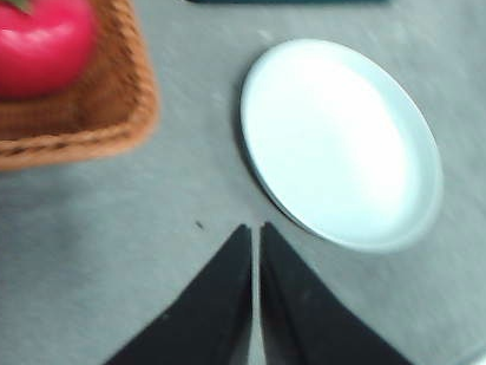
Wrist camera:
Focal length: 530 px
The basket at [112, 128]: nearer than 100 millimeters to the end effector's fingertips? True or false? -> False.
